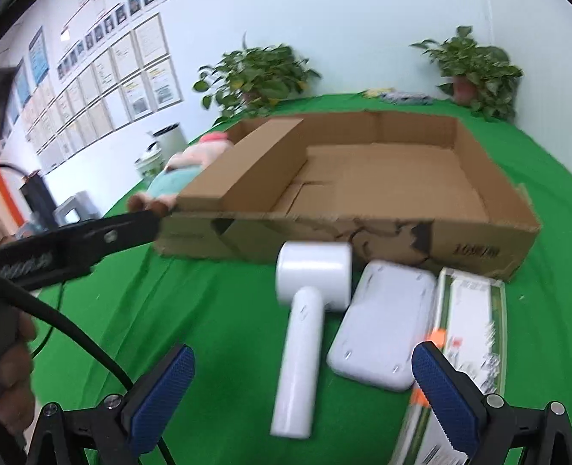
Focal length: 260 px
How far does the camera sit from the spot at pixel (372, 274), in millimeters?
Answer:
Approx. 219 millimeters.
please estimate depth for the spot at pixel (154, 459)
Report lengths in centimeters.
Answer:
Approx. 13.3 centimeters.
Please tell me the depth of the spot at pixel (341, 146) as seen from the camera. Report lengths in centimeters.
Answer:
Approx. 51.0 centimeters.
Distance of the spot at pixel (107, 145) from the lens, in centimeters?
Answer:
Approx. 173.8 centimeters.
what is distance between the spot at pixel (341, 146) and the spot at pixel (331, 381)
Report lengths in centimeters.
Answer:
Approx. 45.1 centimeters.
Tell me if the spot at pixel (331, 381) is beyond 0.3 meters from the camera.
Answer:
No.
